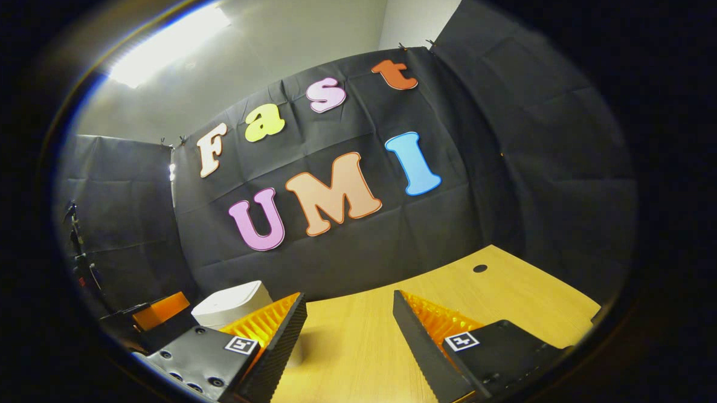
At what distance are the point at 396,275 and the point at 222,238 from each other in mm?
879

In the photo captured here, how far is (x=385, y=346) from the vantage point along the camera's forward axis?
363 millimetres

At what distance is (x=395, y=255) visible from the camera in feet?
2.530

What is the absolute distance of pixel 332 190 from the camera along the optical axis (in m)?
0.797

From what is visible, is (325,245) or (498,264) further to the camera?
(325,245)

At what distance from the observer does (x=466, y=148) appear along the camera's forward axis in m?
0.750

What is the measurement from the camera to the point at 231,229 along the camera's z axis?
33.17 inches

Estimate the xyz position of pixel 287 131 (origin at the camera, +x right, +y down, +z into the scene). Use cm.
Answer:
(-31.6, -37.7, 82.7)

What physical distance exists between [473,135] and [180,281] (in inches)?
65.88

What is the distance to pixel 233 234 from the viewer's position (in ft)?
2.762

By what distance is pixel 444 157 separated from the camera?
760 mm

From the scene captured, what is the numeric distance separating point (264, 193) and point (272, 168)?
0.129 m

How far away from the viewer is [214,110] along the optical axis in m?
0.896

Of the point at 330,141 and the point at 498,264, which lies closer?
the point at 498,264

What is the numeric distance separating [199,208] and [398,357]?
1134mm

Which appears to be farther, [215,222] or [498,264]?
[215,222]

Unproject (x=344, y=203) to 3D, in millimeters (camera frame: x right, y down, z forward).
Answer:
(-57, 9, 793)
